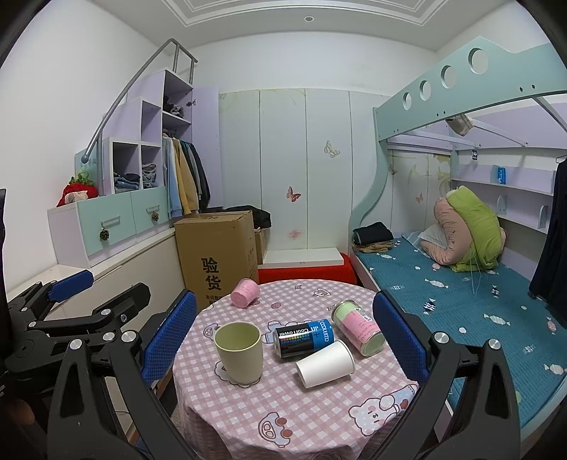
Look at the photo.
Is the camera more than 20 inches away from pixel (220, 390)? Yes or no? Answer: No.
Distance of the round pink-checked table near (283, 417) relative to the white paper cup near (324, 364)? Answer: 4.5 inches.
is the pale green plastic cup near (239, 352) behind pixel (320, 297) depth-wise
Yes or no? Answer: No.
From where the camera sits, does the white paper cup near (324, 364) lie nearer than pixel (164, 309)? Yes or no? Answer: Yes.
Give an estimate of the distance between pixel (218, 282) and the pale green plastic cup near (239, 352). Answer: 42.3 inches.
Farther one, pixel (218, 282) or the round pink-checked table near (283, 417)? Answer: Pixel (218, 282).
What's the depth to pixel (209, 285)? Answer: 51.6 inches.
